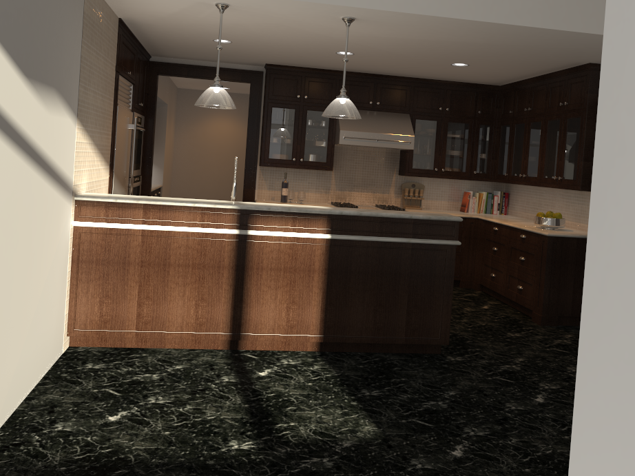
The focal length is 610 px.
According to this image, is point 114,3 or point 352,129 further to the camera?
point 352,129

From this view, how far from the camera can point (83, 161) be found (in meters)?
4.42

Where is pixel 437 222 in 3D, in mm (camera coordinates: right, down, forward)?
(925, -123, 4678)

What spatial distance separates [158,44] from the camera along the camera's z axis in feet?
21.1

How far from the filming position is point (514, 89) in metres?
7.33

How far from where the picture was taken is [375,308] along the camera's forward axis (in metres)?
4.71

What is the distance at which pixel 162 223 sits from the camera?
4.38m

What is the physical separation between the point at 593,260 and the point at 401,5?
3.93m

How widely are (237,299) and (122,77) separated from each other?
2.64 meters

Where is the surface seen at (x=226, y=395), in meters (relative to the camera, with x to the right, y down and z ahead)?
(-0.55, 0.94, 3.80)

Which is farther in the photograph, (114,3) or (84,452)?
(114,3)

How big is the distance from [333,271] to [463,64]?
308cm

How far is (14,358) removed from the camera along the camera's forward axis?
3303 millimetres

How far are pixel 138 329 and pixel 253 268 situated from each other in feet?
3.04

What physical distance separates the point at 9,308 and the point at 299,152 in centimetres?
472

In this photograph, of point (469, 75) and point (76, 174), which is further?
point (469, 75)

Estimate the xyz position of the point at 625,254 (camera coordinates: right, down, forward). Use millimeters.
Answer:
(388, 20, 766)

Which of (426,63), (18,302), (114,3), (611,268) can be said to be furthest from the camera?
(426,63)

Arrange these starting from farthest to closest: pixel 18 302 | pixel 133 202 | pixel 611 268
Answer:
pixel 133 202 > pixel 18 302 > pixel 611 268

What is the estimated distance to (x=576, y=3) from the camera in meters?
4.52

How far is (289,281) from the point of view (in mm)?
4582

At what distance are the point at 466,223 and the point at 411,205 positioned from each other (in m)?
0.80

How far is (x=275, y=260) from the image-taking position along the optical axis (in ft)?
14.9
